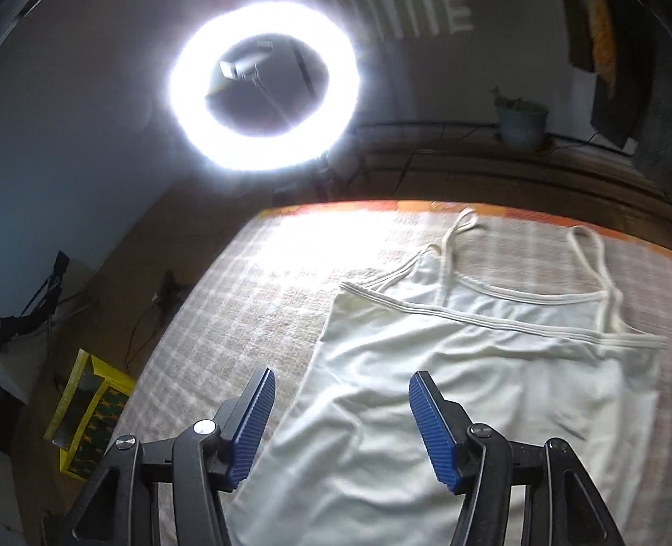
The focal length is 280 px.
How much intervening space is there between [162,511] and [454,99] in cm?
151.5

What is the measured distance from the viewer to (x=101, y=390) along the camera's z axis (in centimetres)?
44.3

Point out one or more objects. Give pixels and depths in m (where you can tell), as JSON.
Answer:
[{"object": "lit ring light", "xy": [264, 84]}, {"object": "camisole", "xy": [451, 394]}, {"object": "yellow crate", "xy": [91, 421]}, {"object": "potted plant", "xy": [520, 116], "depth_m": 0.502}]

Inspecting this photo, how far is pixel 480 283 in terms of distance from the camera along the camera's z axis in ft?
0.868

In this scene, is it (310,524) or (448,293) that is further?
(448,293)

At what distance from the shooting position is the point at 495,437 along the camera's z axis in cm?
6.2

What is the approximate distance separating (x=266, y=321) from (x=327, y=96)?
322 millimetres

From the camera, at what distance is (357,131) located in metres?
0.954

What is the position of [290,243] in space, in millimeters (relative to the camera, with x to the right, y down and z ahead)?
(-72, -47, 441)

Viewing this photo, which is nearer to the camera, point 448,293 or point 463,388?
point 463,388

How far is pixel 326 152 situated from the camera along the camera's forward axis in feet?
1.464

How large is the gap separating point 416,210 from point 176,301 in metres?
0.910

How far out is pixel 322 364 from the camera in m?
0.268

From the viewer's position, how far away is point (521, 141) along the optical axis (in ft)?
1.792

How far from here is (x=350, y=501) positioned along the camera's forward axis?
165 millimetres

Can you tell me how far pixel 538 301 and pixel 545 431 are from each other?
12.9 centimetres

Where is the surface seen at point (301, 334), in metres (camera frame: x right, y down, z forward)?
(-0.039, 0.068, 0.305)

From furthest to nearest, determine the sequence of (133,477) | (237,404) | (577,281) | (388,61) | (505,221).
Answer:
1. (388,61)
2. (505,221)
3. (577,281)
4. (237,404)
5. (133,477)
